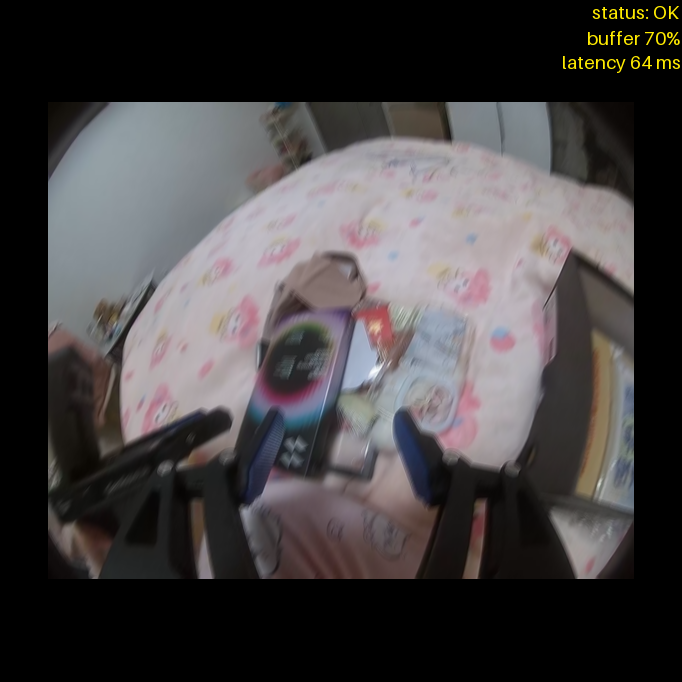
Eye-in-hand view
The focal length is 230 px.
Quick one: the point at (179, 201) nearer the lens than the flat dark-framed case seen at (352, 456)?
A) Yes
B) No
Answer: B
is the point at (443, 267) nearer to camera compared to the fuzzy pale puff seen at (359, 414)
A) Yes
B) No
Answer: B
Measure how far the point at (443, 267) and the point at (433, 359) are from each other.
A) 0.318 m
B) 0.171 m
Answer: B
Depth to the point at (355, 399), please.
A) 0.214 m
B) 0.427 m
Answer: A
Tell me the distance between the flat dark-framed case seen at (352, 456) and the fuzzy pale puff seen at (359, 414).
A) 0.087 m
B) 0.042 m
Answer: B
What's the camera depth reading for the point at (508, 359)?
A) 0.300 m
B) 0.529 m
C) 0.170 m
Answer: C
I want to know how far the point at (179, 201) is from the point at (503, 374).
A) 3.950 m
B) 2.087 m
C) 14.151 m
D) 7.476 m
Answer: B
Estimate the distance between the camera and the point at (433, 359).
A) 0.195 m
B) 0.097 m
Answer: A
